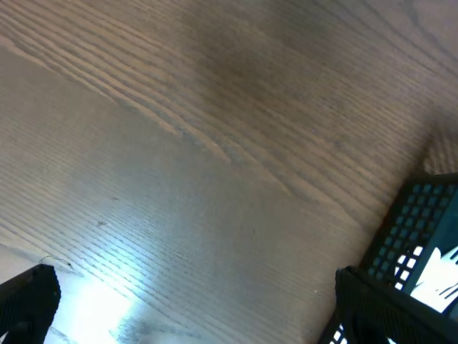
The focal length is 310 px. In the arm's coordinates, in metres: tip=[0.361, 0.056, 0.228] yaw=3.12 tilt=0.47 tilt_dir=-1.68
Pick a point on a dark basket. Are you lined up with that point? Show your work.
Dark basket: pixel (441, 213)
Spot straight below the gripper: (181, 207)
Gap right in the picture ≈ 0.222 m
Gap up in the picture ≈ 0.003 m
Picture right, in the arm's axes = (cos(yaw), sin(yaw)) = (cos(3.12), sin(3.12)) = (-1.000, 0.022)
Picture up, in the arm's axes = (-sin(yaw), cos(yaw)) = (-0.022, -1.000)
Move = gap right × picture right + gap up × picture up = 0.222 × (-1.000, 0.022) + 0.003 × (-0.022, -1.000) = (-0.222, 0.002) m
Target = tip + move = (0.361, 0.056) + (-0.222, 0.002) = (0.139, 0.058) m
Length of the move = √((-0.222)² + 0.002²) = 0.222 m
Lined up (within 0.02 m)? 0.222 ≥ 0.02, so no
